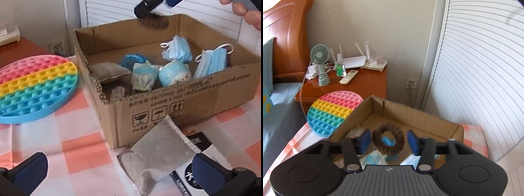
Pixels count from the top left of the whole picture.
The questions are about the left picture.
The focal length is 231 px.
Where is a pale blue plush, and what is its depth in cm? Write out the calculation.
Position in the image: (174, 75)
Edges: (158, 77), (189, 67)
Apparent size = √((189 - 158)² + (77 - 67)²) = 33 px
Physical size ≈ 4.9 cm
Depth = focal length · physical size / apparent size = 231 · 4.9 / 33 = 34.3 cm
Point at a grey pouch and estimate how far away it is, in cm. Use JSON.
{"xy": [107, 72], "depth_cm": 34.3}
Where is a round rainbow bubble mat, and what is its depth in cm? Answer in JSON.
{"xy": [28, 88], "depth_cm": 38.3}
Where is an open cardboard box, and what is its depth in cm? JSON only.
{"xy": [184, 103], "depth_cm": 28.0}
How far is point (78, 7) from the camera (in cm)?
101.2
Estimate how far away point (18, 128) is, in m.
0.323
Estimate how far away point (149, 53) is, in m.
0.464
